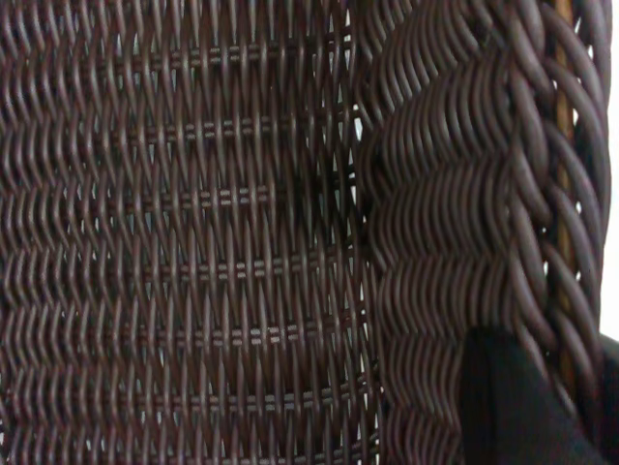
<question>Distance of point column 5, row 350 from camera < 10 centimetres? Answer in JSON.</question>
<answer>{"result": false}</answer>
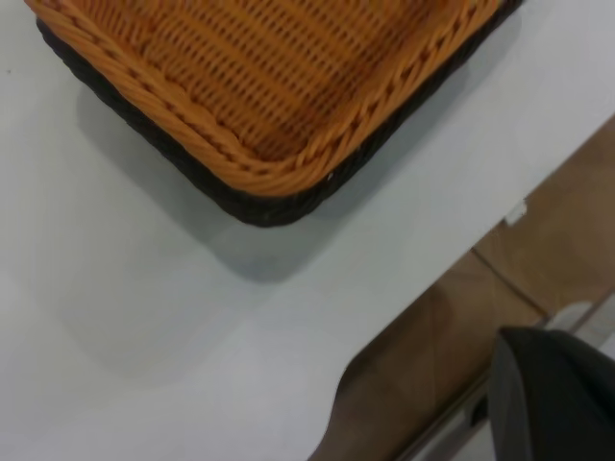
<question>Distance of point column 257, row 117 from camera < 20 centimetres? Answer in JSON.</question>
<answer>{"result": false}</answer>
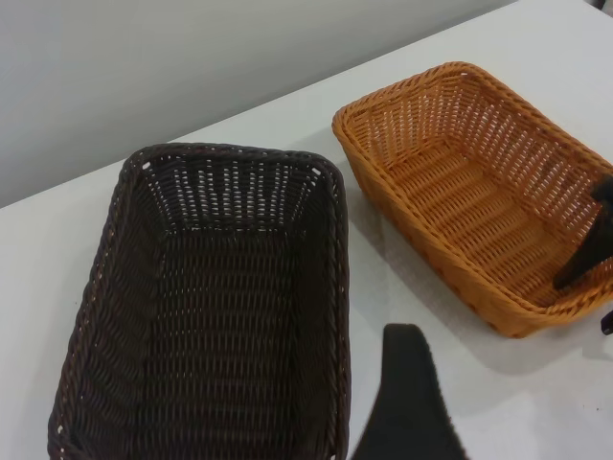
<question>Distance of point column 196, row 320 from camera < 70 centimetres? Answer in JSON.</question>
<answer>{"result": true}</answer>
